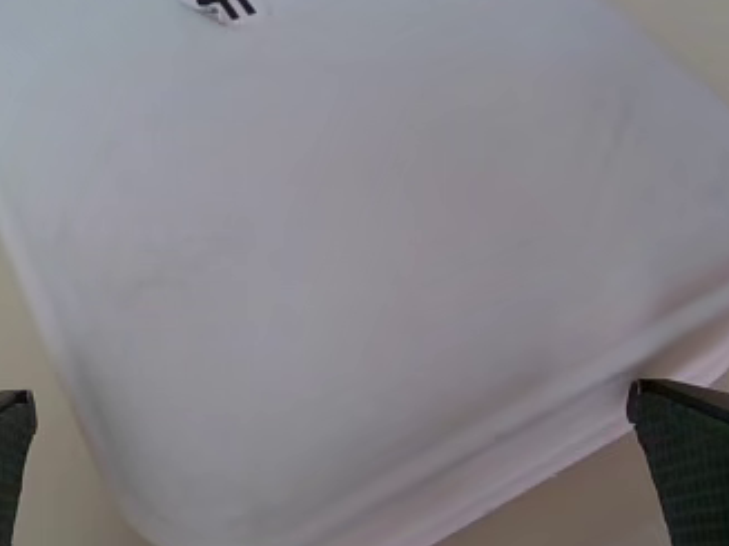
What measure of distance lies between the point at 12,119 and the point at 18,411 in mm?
49

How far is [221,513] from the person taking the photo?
0.285ft

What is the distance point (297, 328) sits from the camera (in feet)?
0.313

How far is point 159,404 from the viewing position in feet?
0.303

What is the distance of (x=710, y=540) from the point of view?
87mm

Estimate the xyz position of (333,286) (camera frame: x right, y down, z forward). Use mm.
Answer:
(-4, 2, 98)

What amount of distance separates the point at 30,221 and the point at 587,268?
6.7 cm

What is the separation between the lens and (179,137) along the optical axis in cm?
11.3

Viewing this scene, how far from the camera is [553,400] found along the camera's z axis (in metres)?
0.095

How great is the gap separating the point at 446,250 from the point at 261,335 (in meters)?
0.023

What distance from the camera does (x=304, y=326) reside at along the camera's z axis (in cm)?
9.6

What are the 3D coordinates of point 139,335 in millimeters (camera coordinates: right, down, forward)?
(-25, 7, 97)

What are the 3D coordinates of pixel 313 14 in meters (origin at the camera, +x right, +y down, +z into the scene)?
(-0.007, -0.036, 0.125)

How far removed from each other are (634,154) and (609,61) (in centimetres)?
1.6

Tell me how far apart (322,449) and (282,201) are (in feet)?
0.105

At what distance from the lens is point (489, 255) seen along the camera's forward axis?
0.099m

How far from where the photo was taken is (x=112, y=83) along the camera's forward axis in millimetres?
120
